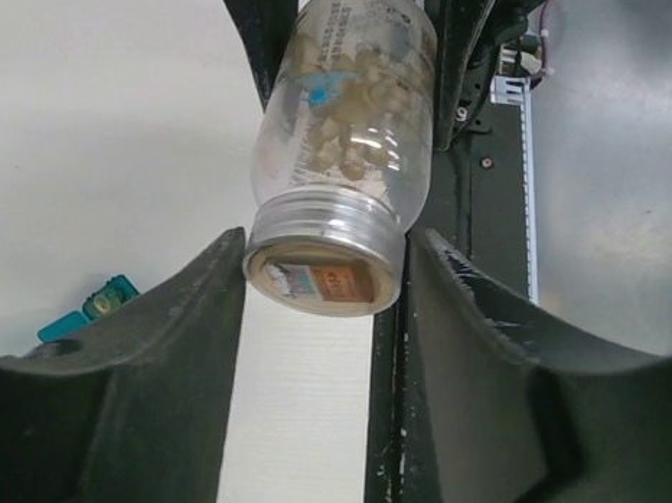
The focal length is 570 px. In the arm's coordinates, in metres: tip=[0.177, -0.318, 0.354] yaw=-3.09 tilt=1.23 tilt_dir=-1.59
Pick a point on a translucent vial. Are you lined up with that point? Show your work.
Translucent vial: pixel (343, 146)
Going straight down, the gripper lands at: (331, 239)
Error right in the picture ≈ 0.001 m
Error up in the picture ≈ 0.020 m
Picture right, in the arm's axes = (cos(yaw), sin(yaw)) = (cos(-3.09), sin(-3.09)) = (-0.999, -0.052)
Picture up, in the arm's axes = (-sin(yaw), cos(yaw)) = (0.052, -0.999)
Move = error right · picture right + error up · picture up = 0.001 · (-0.999, -0.052) + 0.020 · (0.052, -0.999) = (0.000, -0.020) m
New position = tip + move = (0.177, -0.318) + (0.000, -0.020) = (0.177, -0.338) m
Length of the move = √(0.000² + (-0.020)²) = 0.02000 m
Lined up (within 0.02 m)? 0.02000 ≥ 0.02, so no
